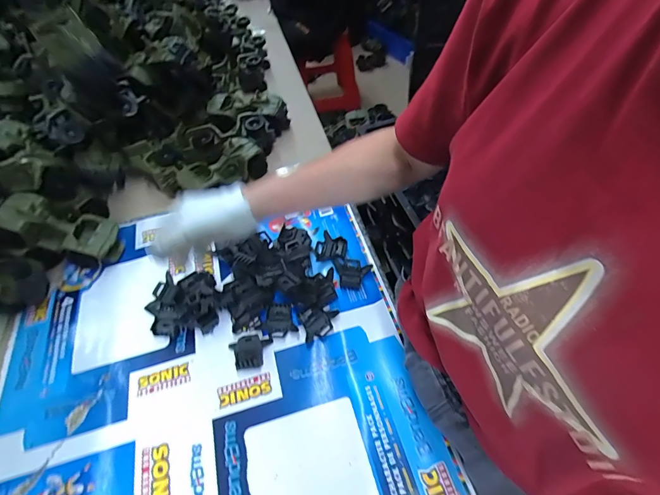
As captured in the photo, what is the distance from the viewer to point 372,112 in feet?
3.803

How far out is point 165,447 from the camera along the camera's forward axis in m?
0.481

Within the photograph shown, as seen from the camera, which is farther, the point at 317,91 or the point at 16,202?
the point at 317,91

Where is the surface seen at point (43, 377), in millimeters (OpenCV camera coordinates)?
(-445, 202, 549)

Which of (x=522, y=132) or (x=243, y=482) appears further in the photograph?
(x=243, y=482)

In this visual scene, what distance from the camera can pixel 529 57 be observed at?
19.0 cm

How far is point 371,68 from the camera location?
7.028ft

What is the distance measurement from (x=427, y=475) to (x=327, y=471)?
0.415 ft

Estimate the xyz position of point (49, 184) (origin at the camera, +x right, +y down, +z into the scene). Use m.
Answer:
(-0.507, -0.114, 0.640)

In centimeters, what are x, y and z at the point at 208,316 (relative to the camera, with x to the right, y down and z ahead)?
(-19.3, 10.9, 56.4)

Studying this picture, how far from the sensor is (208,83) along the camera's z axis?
2.711 ft

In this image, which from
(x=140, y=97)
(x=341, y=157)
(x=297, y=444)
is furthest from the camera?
(x=140, y=97)

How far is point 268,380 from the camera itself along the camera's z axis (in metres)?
0.523

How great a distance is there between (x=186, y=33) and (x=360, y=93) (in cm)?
131.7

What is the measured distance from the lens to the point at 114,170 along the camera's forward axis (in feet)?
2.374

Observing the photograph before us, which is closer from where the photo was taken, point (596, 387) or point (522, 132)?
point (596, 387)

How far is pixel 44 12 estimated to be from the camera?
69.2 cm

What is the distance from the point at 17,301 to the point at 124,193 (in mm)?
280

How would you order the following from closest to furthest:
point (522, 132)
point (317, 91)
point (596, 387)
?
1. point (596, 387)
2. point (522, 132)
3. point (317, 91)

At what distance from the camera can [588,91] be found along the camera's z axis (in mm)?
165

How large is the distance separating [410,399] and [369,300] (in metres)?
0.163

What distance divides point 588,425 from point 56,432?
631mm

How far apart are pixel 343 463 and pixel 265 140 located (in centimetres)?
61.7
